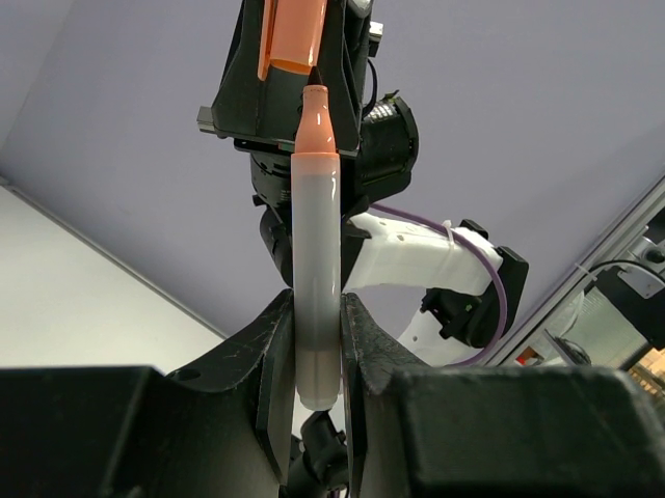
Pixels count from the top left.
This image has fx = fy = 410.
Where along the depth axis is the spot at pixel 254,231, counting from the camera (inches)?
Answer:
31.2
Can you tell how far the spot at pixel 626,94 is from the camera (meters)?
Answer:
0.684
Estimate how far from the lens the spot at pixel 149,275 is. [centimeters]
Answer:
82.5
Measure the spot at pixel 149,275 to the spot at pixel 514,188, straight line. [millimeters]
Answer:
729
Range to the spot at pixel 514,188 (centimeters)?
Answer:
73.3
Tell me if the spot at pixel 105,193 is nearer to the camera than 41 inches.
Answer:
Yes.
